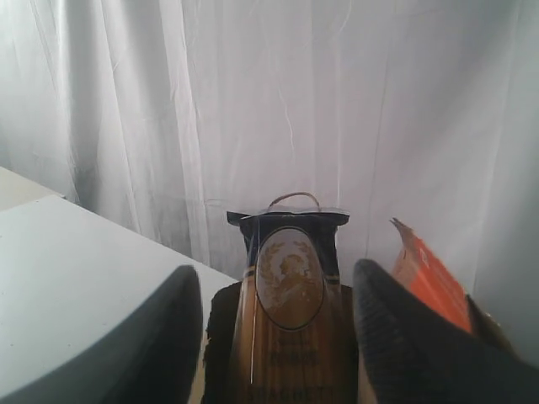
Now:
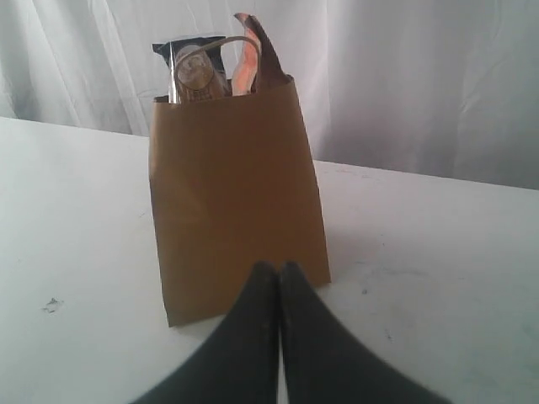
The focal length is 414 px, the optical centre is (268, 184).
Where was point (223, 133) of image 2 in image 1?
out of view
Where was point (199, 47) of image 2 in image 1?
[304, 237]
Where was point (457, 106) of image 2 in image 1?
out of view
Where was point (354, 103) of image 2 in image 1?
[516, 303]
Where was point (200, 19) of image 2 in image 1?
[300, 136]
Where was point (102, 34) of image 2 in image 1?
[179, 128]
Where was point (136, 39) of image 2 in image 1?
[216, 140]
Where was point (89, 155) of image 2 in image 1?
[127, 276]
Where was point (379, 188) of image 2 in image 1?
out of view
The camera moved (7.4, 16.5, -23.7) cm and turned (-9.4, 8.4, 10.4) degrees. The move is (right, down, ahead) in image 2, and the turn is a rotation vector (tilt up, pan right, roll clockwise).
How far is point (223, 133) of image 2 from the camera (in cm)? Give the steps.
Same point in image 1: out of view, so can't triangulate
Depth ≈ 39.5 cm
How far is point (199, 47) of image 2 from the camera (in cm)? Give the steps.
Same point in image 1: (304, 237)
Lens distortion: small
Corrected for the turn = (304, 237) rotated by (9.4, -8.4, -10.4) degrees = (246, 167)
Shift in y = 167 - 47 = 120 px
Pixels from centre = 167 - 184 = -17 px
Depth = (focal length * move down - pixels from centre * move ahead) / shift = (414 * 16.5 - (-17) * (-23.7)) / 120 = (6831 - 402.9) / 120 = 6428.1 / 120 = 53.6 cm
